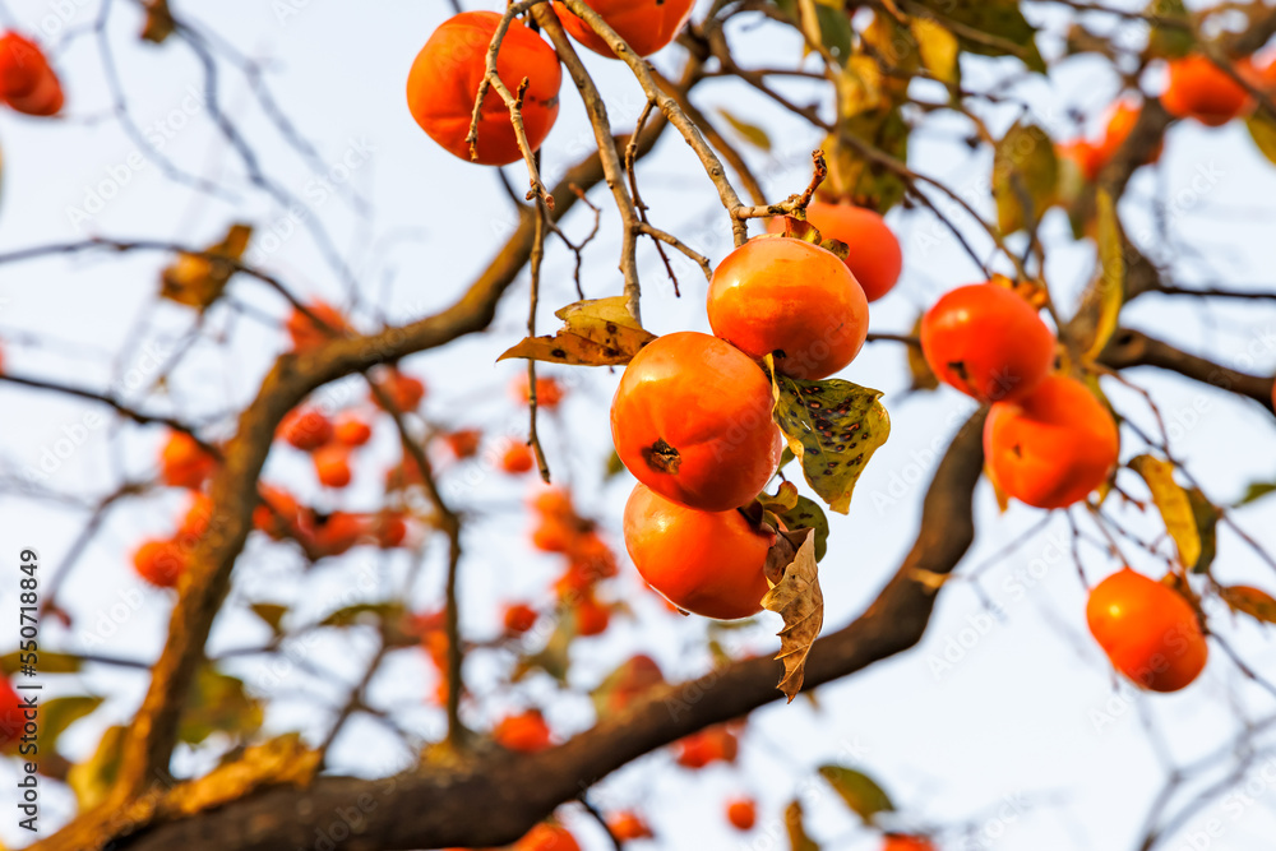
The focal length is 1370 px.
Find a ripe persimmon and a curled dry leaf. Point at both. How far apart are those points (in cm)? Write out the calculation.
Ripe persimmon: at (698, 420), depth: about 56.4 cm
Curled dry leaf: at (795, 602), depth: about 56.6 cm
Difference across the image: about 8.6 cm
Depth difference = 56.6 - 56.4 = 0.2 cm
Total distance = sqrt(difference across the image^2 + depth difference^2) = sqrt(8.6^2 + 0.2^2) = 8.6 cm
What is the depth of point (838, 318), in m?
0.573
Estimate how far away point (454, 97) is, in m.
0.736
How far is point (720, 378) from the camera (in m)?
0.572
